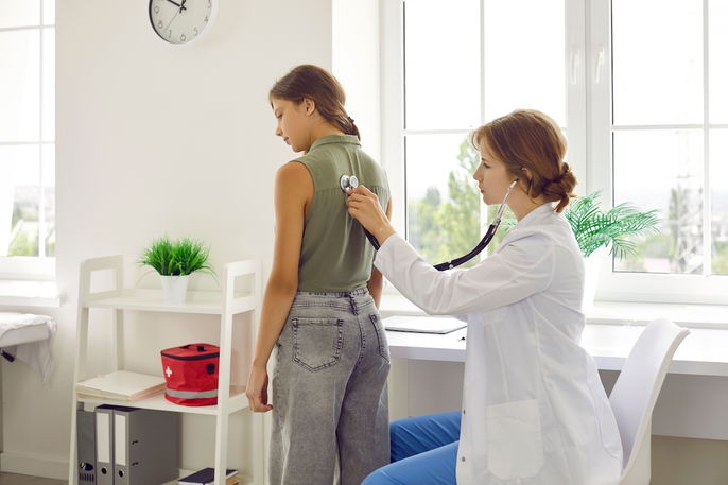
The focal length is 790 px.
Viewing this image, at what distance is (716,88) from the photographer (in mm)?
2598

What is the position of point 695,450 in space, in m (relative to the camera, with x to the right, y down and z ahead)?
(0.97, 0.61, 2.33)

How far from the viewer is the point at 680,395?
6.73ft

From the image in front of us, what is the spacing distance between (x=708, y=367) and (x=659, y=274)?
97 cm

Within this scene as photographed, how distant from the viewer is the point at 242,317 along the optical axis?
8.89ft

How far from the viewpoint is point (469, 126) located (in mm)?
2836

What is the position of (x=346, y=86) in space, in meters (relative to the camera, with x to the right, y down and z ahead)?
(-0.06, -0.51, 2.61)

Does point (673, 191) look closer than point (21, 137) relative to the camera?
Yes

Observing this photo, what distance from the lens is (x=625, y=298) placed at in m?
2.67

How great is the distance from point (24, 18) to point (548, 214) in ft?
9.03

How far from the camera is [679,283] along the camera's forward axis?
2613 mm

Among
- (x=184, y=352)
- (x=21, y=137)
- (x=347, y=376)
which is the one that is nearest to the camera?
(x=347, y=376)

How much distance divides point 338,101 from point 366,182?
7.4 inches

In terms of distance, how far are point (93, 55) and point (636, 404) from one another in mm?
2268

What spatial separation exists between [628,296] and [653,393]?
4.22ft

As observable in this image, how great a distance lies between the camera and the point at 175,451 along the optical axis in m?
2.82

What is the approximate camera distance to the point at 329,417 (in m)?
1.60

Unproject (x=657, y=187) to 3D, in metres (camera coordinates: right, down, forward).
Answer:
(0.98, -0.18, 2.66)

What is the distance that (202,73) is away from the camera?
275 centimetres

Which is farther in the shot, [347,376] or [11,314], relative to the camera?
[11,314]

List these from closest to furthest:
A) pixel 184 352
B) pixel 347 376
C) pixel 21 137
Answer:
pixel 347 376
pixel 184 352
pixel 21 137

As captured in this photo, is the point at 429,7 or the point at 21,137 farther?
the point at 21,137

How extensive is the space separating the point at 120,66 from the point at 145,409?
1.22m
